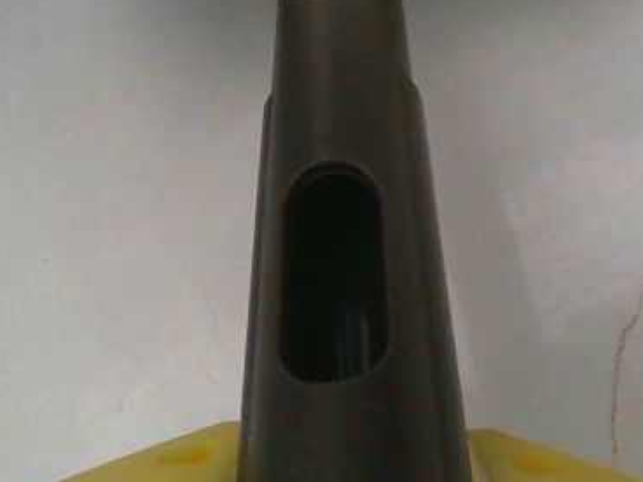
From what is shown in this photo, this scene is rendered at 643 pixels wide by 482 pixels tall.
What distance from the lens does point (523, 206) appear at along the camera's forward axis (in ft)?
0.50

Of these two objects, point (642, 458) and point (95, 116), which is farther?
point (95, 116)

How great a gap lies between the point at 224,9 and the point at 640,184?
0.392 ft

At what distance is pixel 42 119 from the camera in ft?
0.69

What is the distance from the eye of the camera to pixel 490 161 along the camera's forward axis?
15.7 centimetres

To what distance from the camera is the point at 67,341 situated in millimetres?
192

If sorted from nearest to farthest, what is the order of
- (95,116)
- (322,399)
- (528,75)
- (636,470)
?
(322,399) < (636,470) < (528,75) < (95,116)

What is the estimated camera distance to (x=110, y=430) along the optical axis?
0.18 meters

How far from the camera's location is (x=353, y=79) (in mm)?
93

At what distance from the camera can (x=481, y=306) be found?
0.498ft

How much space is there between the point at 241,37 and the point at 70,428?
11.5 centimetres

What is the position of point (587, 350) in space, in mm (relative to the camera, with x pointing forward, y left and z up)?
(142, -56, -23)

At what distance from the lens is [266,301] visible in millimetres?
81

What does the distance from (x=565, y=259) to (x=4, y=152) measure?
0.17 metres

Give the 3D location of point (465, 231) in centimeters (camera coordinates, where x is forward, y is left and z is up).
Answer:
(15.6, -3.3, 0.2)

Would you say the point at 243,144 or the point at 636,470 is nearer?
the point at 636,470

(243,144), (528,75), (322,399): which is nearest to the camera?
(322,399)

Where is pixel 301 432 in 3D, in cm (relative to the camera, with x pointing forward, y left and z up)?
(7.1, 0.2, -1.9)

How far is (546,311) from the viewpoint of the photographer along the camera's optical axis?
147 millimetres

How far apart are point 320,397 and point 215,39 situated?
0.467 ft

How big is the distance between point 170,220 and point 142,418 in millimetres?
51

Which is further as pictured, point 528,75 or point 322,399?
point 528,75

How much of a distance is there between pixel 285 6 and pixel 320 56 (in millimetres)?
15
